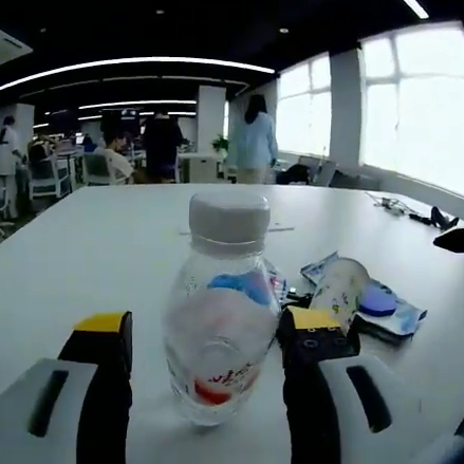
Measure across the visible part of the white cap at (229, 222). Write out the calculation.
True span ≈ 3.0 cm
Opposite edges: (189, 222), (268, 222)
Span in pixels = 268 - 189 = 79 px
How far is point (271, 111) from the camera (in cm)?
438.7
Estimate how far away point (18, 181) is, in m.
2.311
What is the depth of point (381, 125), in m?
1.840
